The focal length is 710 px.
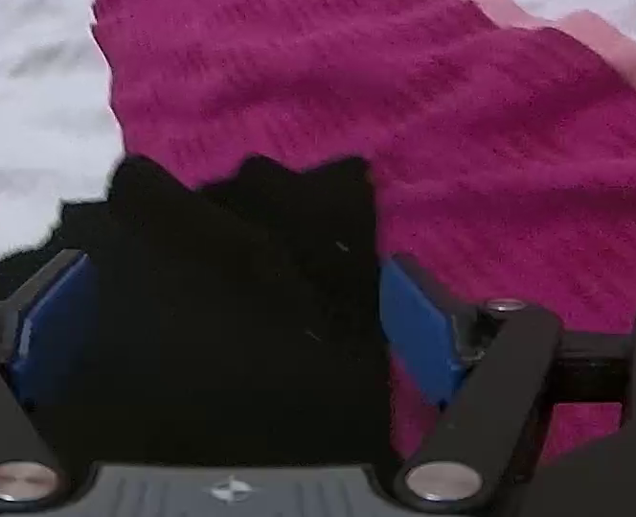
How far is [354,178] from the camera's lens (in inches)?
9.56

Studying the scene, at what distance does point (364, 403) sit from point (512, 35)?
0.484 feet

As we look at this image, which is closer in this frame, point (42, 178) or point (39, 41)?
point (42, 178)

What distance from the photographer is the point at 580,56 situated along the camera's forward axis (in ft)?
0.73

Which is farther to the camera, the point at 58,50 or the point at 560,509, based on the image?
the point at 58,50

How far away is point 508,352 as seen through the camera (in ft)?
0.29

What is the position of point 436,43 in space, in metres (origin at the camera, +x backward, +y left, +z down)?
(-0.279, -0.049, -0.085)

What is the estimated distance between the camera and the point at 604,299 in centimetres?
17.5

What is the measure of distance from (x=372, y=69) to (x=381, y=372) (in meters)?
0.14

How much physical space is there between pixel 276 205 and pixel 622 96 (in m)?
0.12

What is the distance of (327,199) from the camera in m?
0.24

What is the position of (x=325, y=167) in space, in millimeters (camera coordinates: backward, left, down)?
(-250, -3, -32)

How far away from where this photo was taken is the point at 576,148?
0.21 m

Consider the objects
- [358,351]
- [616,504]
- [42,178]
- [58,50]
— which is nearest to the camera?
[616,504]

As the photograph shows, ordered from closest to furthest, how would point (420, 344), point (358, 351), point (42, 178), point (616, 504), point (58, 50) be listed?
point (616, 504), point (420, 344), point (358, 351), point (42, 178), point (58, 50)

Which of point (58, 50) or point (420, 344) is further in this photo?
point (58, 50)

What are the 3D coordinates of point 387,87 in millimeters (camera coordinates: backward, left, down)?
(-278, -28, -67)

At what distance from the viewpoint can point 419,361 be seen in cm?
11.5

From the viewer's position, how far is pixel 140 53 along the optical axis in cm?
40.5

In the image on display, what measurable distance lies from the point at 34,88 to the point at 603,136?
0.39 m

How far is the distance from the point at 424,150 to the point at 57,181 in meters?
0.22

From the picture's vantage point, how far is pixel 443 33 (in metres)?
0.28

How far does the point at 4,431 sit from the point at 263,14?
333mm
